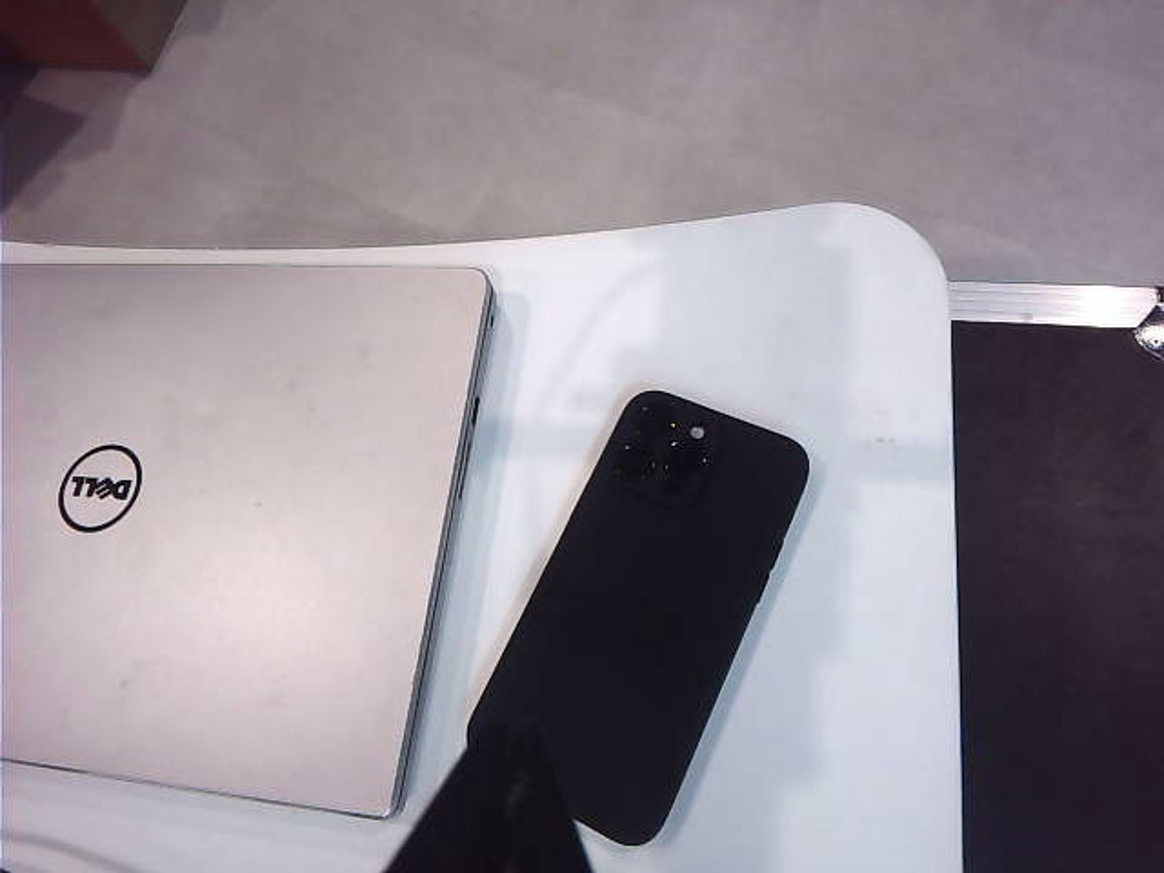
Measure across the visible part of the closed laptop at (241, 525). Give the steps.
Physical size ≈ 23.2 cm
Endpoints: (235, 794), (247, 267)
Size in pixels = sqrt((247 - 235)^2 + (794 - 267)^2) = 527 px
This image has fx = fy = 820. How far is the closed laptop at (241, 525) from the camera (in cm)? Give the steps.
Distance from the camera = focal length * physical size / size in pixels = 820 * 23.2 / 527 = 36.1 cm
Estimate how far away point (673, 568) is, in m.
0.320
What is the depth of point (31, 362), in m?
0.398
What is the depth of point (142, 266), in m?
0.408
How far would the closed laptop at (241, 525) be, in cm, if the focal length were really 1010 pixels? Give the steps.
Distance from the camera = focal length * physical size / size in pixels = 1010 * 23.2 / 527 = 44.5 cm
